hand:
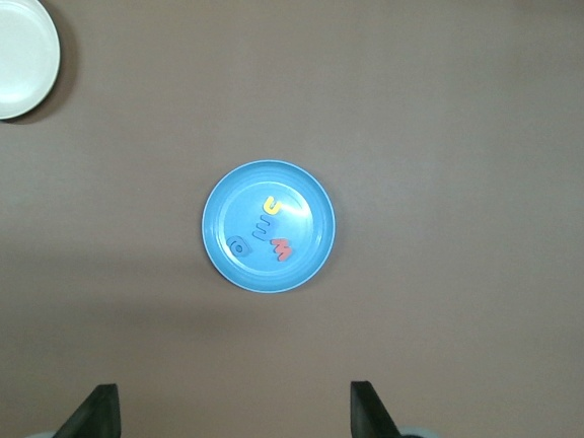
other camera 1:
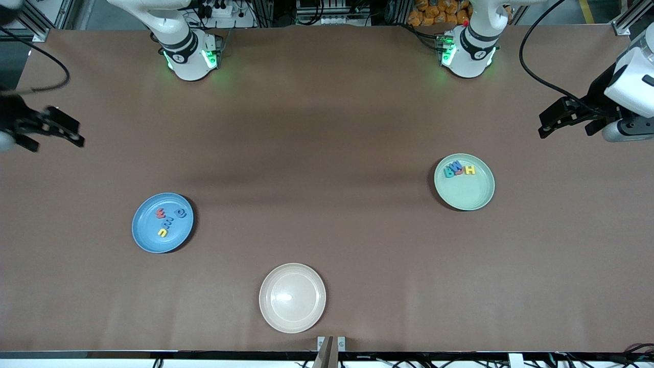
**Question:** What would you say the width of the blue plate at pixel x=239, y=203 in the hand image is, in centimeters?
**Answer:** 19.7

